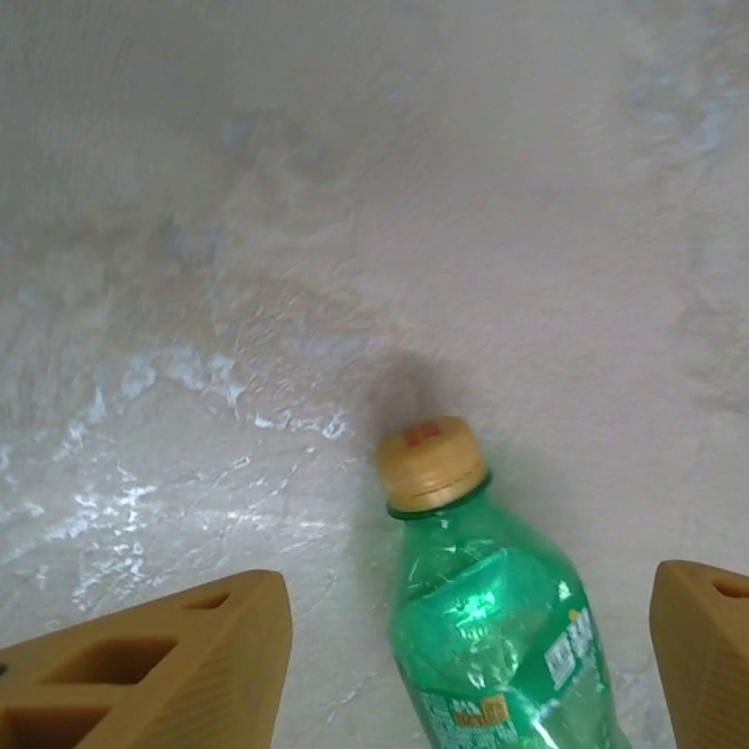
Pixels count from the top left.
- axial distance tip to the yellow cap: 0.068 metres.
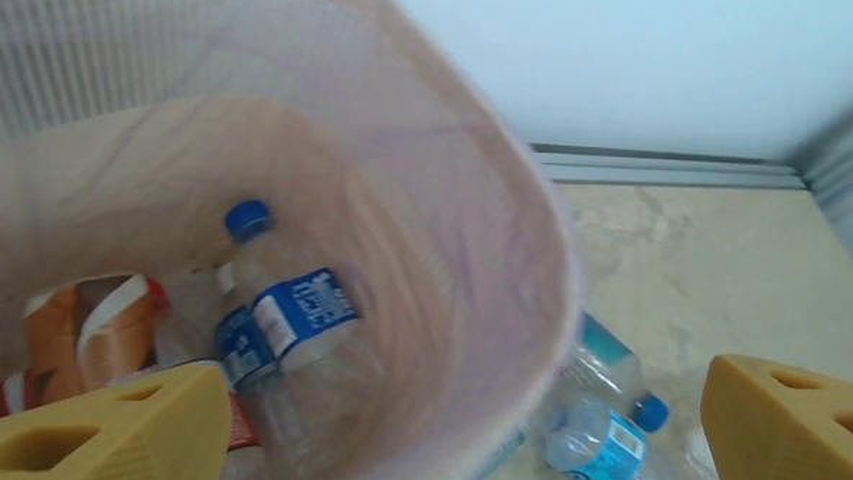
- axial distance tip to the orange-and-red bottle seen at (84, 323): 0.156 metres.
